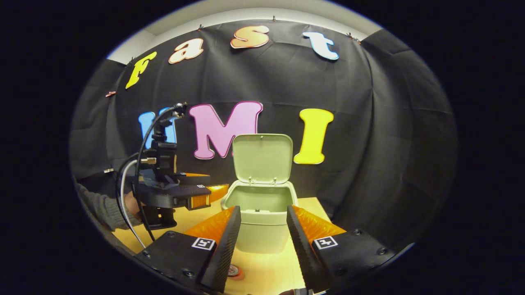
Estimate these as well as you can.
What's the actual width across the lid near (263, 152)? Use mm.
196 millimeters.
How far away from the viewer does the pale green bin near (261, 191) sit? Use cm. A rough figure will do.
47 centimeters.
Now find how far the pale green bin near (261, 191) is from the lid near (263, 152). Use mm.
171 millimeters.
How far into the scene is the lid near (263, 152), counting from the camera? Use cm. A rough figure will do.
42 centimeters.
